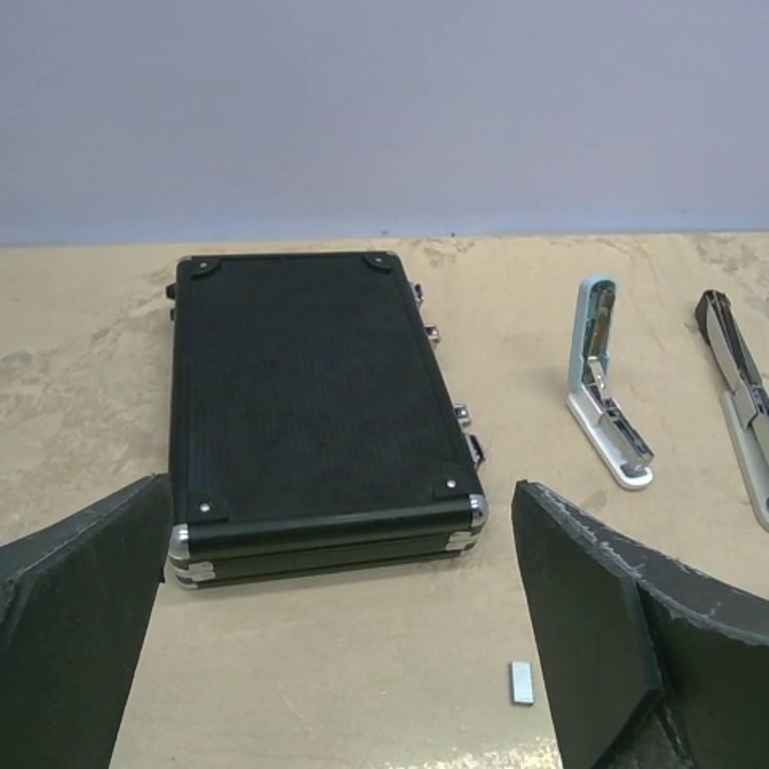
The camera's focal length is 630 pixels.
**Question:** Estimate the straight-line distance from the gripper tips to the stapler near (620, 447). Reply in plain English.
**Answer:** I estimate 0.414 m.

**Question:** Estimate the straight-line distance from the gripper tips to the black case near (322, 452). Reply in plain English.
**Answer:** I estimate 0.274 m.

